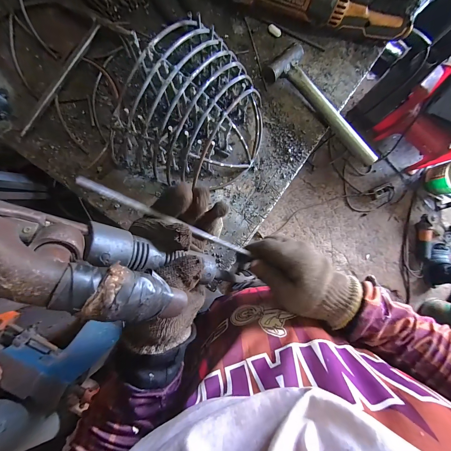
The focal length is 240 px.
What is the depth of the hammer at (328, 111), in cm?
42.3
